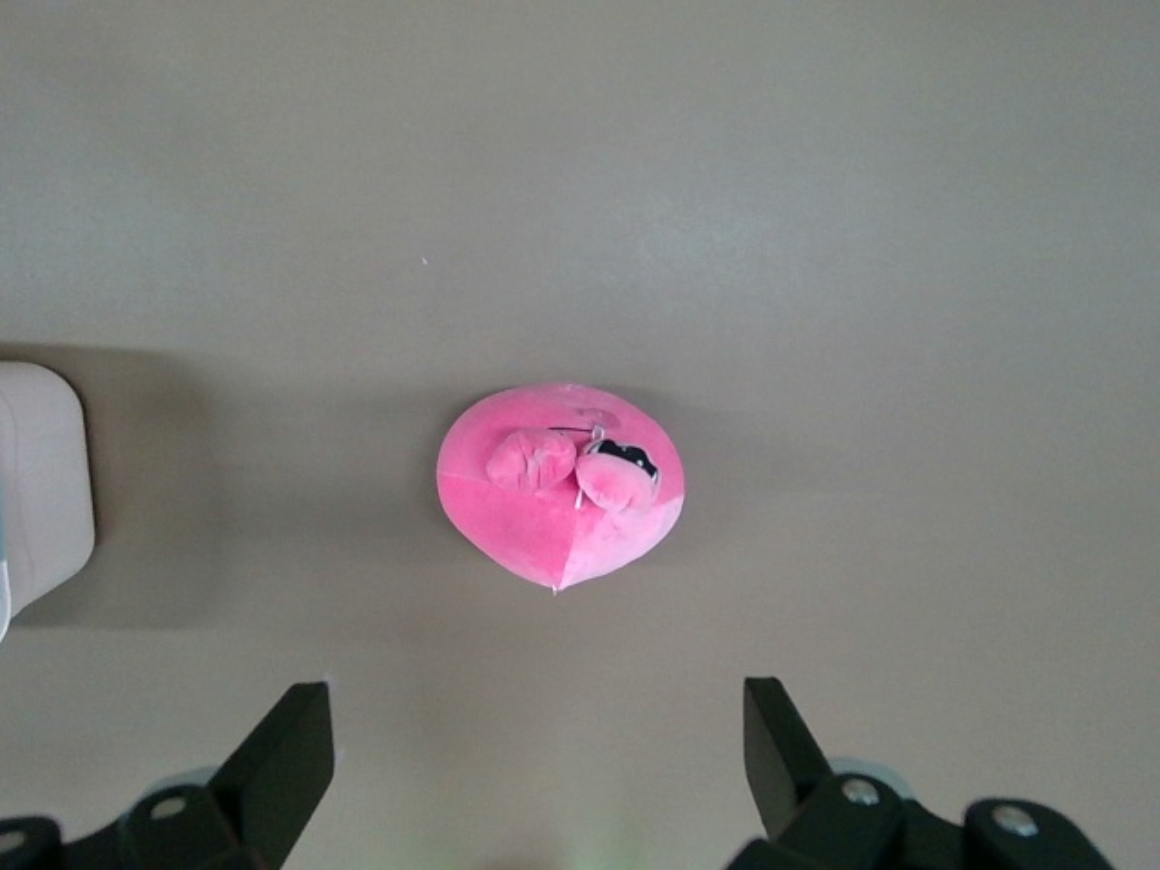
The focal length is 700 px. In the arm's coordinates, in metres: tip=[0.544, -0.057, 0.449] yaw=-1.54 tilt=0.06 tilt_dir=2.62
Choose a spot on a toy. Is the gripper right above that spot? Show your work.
Toy: at (562, 479)
Going straight down, the gripper lands at: (578, 450)
Error right in the image ≈ -0.010 m
Error up in the image ≈ -0.019 m
Image right, in the arm's axes = (cos(yaw), sin(yaw)) = (cos(-1.54), sin(-1.54)) = (0.031, -1.000)
Image up, in the arm's axes = (-sin(yaw), cos(yaw)) = (1.000, 0.031)
Move = error right · image right + error up · image up = -0.010 · (0.031, -1.000) + (-0.019) · (1.000, 0.031) = (-0.019, 0.009) m
Goal = tip + move = (0.544, -0.057) + (-0.019, 0.009) = (0.525, -0.048) m
Distance to move = √((-0.019)² + 0.009²) = 0.021 m
Lined up (within 0.02 m)? 0.021 ≥ 0.02, so no
